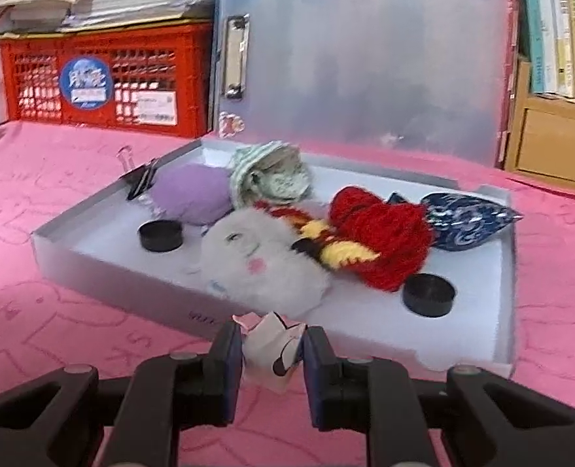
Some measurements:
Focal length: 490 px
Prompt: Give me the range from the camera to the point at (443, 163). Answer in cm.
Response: 49.4 centimeters from the camera.

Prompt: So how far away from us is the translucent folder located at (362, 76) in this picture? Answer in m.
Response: I'd say 0.509 meters.

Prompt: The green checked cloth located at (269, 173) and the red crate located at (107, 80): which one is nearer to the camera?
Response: The green checked cloth is closer.

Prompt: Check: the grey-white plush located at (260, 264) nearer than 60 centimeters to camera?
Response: yes

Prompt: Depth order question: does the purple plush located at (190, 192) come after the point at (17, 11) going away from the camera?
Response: no

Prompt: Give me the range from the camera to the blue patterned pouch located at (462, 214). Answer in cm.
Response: I'd say 32.7 centimeters.

